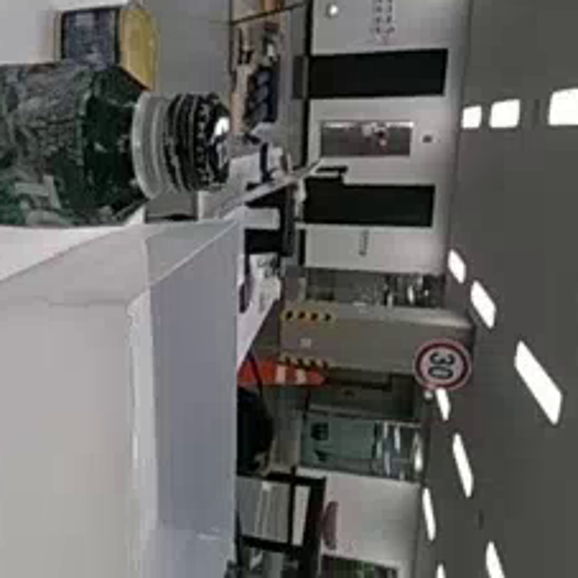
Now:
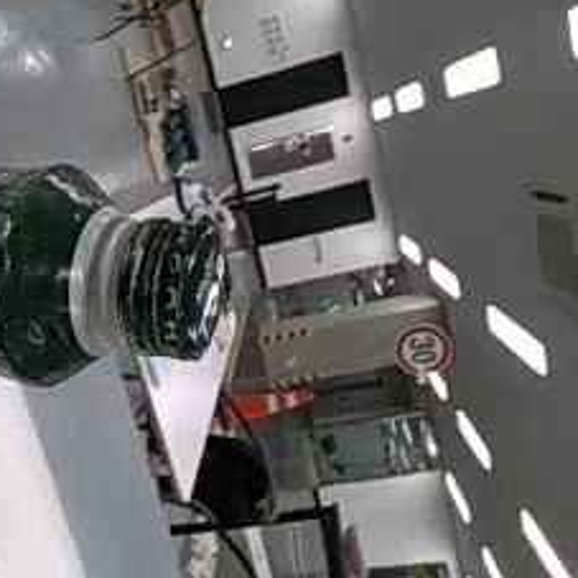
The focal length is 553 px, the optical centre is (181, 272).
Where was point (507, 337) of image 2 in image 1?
[529, 376]
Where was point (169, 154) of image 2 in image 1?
[249, 110]
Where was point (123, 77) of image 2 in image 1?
[226, 21]
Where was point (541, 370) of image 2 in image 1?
[552, 417]
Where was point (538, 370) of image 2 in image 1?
[550, 416]
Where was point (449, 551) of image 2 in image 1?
[405, 559]
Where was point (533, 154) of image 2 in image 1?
out of view
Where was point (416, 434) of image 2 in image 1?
[406, 444]
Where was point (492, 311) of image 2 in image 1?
[521, 347]
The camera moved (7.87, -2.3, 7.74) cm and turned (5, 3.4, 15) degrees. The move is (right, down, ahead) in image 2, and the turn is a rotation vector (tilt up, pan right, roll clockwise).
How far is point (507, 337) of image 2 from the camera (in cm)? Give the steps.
Same point in image 1: (529, 376)
Lens distortion: small
Corrected for the turn = (529, 376) rotated by (-5, -3.4, -15) degrees = (510, 333)
Disparity in y = 333 − 337 = -4 px, too small to triangulate
Depth by eye ≈ 529.3 cm
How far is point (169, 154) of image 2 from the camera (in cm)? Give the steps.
Same point in image 1: (249, 110)
Lens distortion: small
Corrected for the turn = (249, 110) rotated by (-5, -3.4, -15) degrees = (178, 154)
Disparity in x = 178 − 169 = 9 px, too small to triangulate
Depth by eye ≈ 486.4 cm
